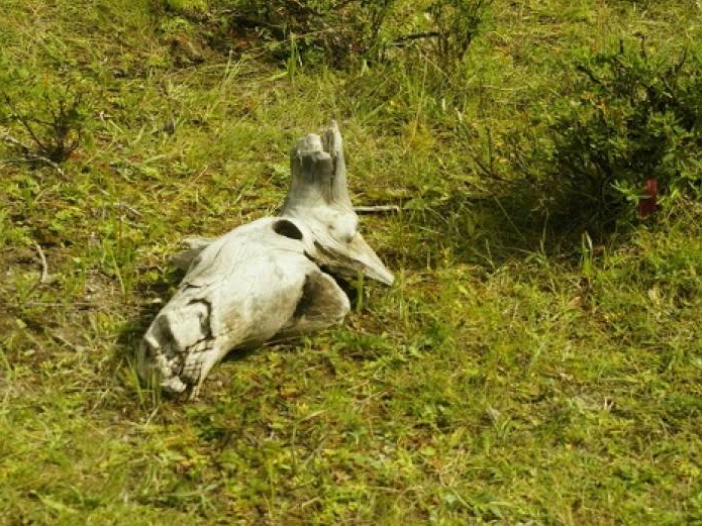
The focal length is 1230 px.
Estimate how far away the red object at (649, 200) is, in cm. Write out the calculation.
Edge pixels: (649, 177), (648, 216)
Physical size ≈ 17.4 cm
Apparent size = √((649 − 648)² + (216 − 177)²) = 39 px
Depth = focal length × physical size ÷ apparent size = 1230 × 17.4 ÷ 39 = 548.8 cm
